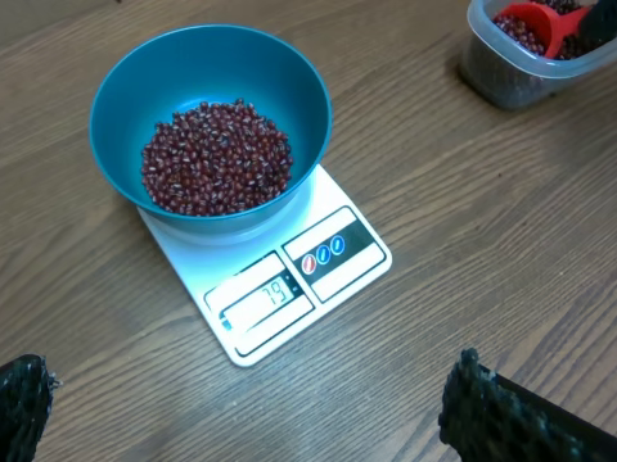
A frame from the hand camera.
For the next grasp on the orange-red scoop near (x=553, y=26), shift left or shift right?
For the orange-red scoop near (x=553, y=26), it's right.
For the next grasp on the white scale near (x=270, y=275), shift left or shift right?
For the white scale near (x=270, y=275), it's right.
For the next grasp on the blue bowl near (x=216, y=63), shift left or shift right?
For the blue bowl near (x=216, y=63), it's left.
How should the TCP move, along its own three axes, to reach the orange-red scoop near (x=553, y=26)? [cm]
You'd move 26.1 centimetres right, 7.5 centimetres up and 33.2 centimetres forward.
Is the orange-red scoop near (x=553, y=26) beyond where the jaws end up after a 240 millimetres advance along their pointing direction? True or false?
true
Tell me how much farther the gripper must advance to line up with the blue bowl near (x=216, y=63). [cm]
Roughly 30.1 centimetres ahead of the tips.
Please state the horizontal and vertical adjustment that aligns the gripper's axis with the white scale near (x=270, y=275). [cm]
Aligning the claw with the white scale near (x=270, y=275) in gripper coordinates takes 1.4 centimetres right and 10.2 centimetres down.
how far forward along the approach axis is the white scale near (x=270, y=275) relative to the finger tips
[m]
0.208 metres in the pointing direction.
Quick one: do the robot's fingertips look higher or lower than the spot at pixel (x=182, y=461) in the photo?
In the photo, the robot's fingertips appear higher than the spot at pixel (x=182, y=461).
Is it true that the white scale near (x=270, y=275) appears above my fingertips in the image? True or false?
True.
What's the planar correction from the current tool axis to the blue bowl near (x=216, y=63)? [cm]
The in-plane displacement from the gripper axis to the blue bowl near (x=216, y=63) amounts to 3.0 centimetres left and 4.6 centimetres up.
